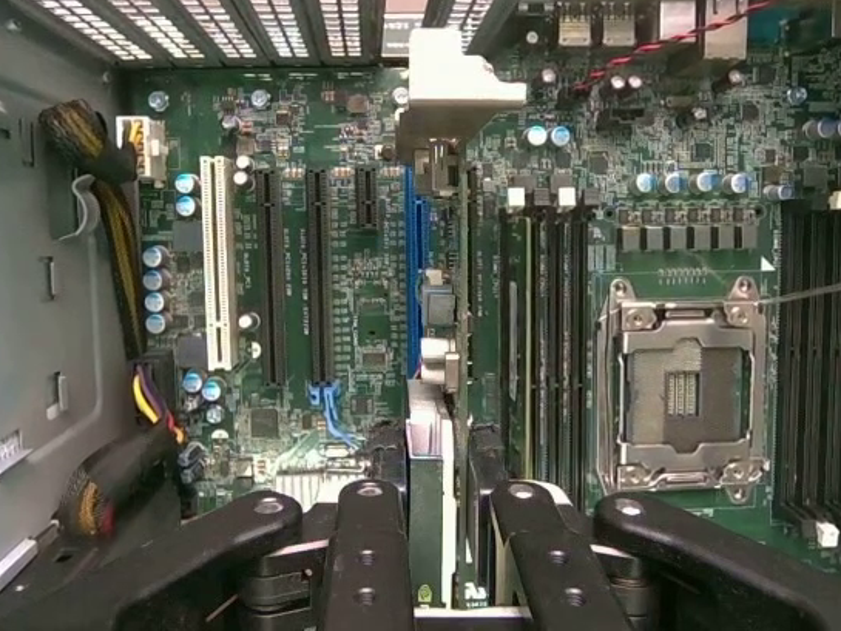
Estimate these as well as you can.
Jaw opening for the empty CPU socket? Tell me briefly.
7.7 cm, roughly.
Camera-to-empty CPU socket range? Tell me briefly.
Close to 26.5 cm.
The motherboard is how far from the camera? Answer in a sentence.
Its depth is about 25.3 cm.
